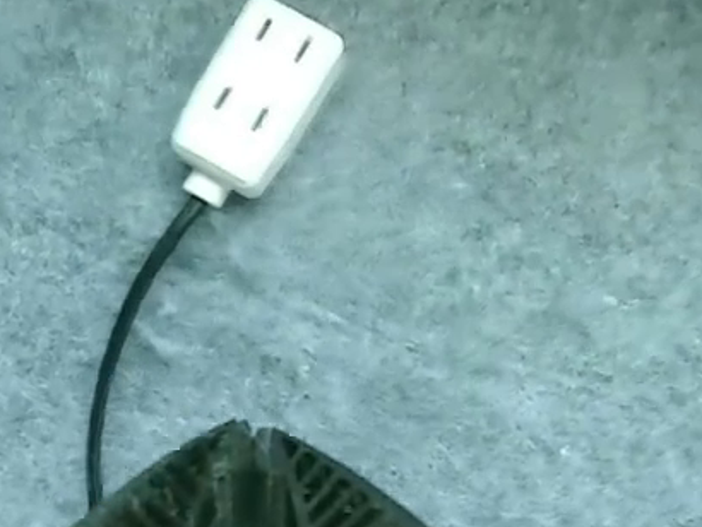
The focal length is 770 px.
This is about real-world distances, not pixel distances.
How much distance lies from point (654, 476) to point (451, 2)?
15.6 centimetres

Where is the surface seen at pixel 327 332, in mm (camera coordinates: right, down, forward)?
(-7, 21, 233)

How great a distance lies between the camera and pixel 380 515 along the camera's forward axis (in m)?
0.102

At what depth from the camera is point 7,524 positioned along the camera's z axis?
22.5 cm

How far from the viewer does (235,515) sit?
0.368 ft

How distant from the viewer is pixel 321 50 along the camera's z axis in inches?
8.66

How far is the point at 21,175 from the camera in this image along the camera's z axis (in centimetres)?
23.3

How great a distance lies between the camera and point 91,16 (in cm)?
23.8

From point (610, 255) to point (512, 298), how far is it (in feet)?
0.105

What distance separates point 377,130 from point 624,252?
0.273 feet

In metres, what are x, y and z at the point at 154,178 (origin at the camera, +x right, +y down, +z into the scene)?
(-0.060, -0.026, 0.235)

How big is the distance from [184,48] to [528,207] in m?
0.116

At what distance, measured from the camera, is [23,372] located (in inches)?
9.02

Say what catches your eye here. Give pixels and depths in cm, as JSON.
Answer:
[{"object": "four-slot socket", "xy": [257, 93], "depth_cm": 21.8}]

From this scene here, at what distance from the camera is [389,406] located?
0.763 feet
